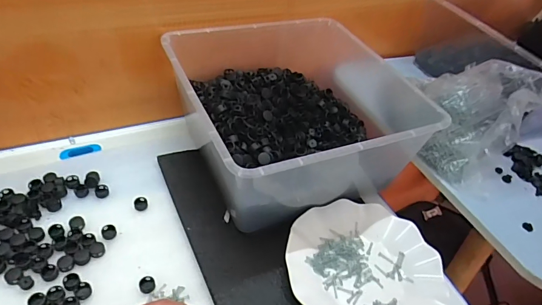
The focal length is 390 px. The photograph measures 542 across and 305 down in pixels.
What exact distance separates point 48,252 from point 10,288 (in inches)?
1.96

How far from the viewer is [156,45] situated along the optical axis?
1.886ft

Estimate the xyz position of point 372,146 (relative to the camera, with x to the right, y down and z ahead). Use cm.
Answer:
(11.3, -0.7, 43.0)

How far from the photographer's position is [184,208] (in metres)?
0.514

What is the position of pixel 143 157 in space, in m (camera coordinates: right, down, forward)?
(-0.187, 0.007, 0.570)

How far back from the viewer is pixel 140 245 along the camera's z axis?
0.476 m

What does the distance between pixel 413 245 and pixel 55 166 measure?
0.491 meters

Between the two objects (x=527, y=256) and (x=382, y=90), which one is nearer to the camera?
(x=527, y=256)

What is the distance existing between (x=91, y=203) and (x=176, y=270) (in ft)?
0.491

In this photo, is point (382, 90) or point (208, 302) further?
point (382, 90)

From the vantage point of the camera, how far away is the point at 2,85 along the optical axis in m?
0.516

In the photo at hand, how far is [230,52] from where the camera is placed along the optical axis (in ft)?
2.005

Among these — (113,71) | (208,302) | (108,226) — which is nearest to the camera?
(208,302)

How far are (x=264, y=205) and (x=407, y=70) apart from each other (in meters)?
0.506

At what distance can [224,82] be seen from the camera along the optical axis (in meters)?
0.589

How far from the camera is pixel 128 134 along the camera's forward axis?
0.612m

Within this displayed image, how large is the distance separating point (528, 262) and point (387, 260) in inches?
6.27

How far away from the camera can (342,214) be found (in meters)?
0.514

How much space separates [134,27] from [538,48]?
84.0cm

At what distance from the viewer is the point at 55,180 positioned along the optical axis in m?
0.512

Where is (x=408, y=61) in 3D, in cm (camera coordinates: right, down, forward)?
(28.2, -18.6, 79.5)

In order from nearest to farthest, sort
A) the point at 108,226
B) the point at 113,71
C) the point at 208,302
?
the point at 208,302 → the point at 108,226 → the point at 113,71
